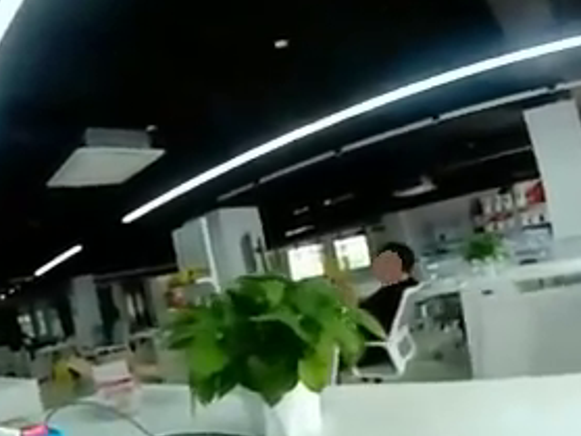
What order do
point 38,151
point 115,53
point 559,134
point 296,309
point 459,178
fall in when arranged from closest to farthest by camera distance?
point 296,309
point 115,53
point 38,151
point 559,134
point 459,178

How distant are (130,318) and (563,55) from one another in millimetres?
5415

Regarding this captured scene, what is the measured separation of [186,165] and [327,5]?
2590 mm

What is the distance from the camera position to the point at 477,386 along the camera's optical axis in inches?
30.77

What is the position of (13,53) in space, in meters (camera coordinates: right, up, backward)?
(-1.741, 1.157, -2.308)

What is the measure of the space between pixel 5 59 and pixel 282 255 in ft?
11.46

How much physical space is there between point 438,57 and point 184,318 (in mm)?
3470

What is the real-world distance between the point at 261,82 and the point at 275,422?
126.18 inches

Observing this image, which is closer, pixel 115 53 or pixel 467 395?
pixel 467 395

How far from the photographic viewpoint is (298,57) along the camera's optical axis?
10.749ft

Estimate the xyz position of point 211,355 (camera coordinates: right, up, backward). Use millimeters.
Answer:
(-124, -211, -653)

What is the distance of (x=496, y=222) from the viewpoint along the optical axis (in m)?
5.03

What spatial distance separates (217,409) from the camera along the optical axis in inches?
40.45

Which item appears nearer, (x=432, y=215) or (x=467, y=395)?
(x=467, y=395)

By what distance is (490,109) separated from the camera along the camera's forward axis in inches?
180.37

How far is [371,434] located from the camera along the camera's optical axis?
2.212 feet

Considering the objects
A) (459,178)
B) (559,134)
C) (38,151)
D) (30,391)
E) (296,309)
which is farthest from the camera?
(459,178)

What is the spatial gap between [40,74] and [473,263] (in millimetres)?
3641

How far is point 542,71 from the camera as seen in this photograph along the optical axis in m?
3.88

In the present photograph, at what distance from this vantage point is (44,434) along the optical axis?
0.51m

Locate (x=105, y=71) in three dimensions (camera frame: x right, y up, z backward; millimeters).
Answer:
(-1306, 1103, -2879)

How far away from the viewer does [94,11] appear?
7.410 feet

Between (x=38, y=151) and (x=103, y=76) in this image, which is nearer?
(x=103, y=76)
